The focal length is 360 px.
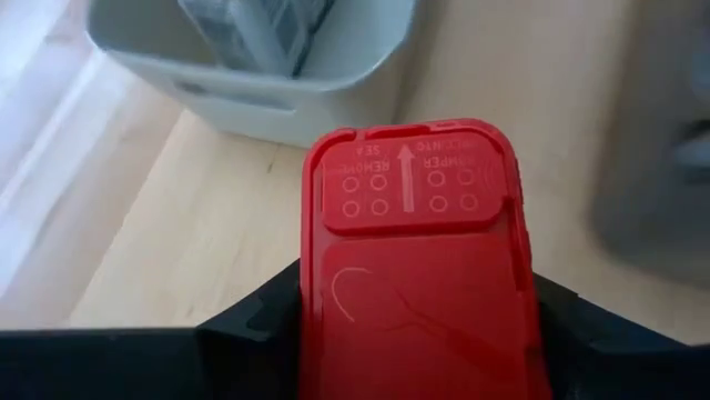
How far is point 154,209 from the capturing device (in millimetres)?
220

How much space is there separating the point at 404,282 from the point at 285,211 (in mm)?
148

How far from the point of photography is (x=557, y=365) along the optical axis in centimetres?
6.5

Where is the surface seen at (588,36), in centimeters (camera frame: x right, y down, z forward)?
(13.9, -10.1, 21.4)

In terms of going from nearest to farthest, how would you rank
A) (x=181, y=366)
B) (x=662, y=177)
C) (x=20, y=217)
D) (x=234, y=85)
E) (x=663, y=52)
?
(x=181, y=366) < (x=234, y=85) < (x=662, y=177) < (x=663, y=52) < (x=20, y=217)

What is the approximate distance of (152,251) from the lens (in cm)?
21.2

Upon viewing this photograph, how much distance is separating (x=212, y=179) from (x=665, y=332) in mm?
252

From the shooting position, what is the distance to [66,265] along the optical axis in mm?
218

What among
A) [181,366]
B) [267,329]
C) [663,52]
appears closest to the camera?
[181,366]

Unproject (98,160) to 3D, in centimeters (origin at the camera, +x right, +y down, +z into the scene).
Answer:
(-17.2, -2.9, 23.5)

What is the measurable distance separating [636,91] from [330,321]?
225 millimetres

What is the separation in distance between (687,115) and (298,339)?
0.237m

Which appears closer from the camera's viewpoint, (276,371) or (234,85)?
(276,371)

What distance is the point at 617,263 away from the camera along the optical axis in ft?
0.584

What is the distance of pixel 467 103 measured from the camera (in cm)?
21.2

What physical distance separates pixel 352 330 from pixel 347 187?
0.029m

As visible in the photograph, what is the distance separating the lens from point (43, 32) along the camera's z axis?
27.4cm

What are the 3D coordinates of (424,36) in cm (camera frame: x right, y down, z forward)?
(4.2, -10.7, 22.9)

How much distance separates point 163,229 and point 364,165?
7.26 inches

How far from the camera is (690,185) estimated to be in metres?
0.181

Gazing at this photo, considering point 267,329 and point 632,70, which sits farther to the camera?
point 632,70

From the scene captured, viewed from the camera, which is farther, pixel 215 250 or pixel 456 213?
pixel 215 250

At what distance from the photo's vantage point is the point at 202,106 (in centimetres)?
18.3
